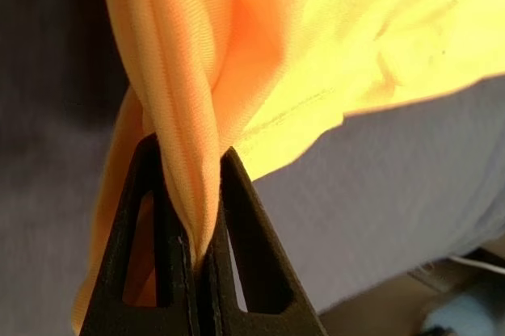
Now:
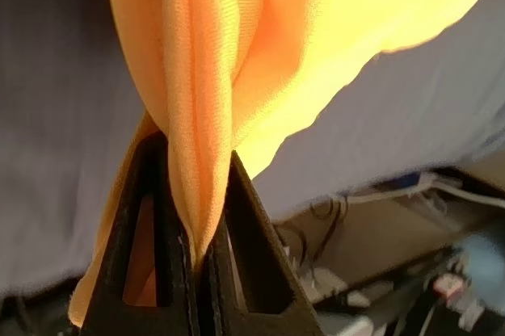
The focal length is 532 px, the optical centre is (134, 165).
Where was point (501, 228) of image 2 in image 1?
[488, 288]
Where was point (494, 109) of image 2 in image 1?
[476, 217]
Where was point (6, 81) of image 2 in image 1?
[49, 301]
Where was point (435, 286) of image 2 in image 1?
out of view
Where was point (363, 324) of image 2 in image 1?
out of view
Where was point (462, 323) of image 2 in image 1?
out of view
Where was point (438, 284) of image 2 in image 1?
out of view
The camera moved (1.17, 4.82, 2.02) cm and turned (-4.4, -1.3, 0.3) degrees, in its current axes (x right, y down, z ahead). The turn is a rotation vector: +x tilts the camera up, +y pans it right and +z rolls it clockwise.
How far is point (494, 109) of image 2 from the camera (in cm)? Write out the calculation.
Same point in image 1: (476, 217)
Lens distortion: small
Without the rotation = (476, 217) rotated by (4.4, 1.3, -0.3) degrees = (492, 175)
Parallax in y = 175 - 109 = 66 px
Pixels from centre = 175 - 165 = 10 px
Depth = (focal length × move down - pixels from centre × move ahead) / parallax = (532 × 4.82 - 10 × 2.02) / 66 = (2564.24 - 20.2) / 66 = 2544.04 / 66 = 38.5 cm
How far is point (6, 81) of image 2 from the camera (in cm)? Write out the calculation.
Same point in image 1: (49, 301)
Lens distortion: small
Without the rotation = (49, 301) rotated by (4.4, 1.3, -0.3) degrees = (63, 258)
Parallax in y = 258 - 81 = 177 px
Pixels from centre = 258 - 165 = 93 px
Depth = (focal length × move down - pixels from centre × move ahead) / parallax = (532 × 4.82 - 93 × 2.02) / 177 = (2564.24 - 187.86) / 177 = 2376.38 / 177 = 13.4 cm
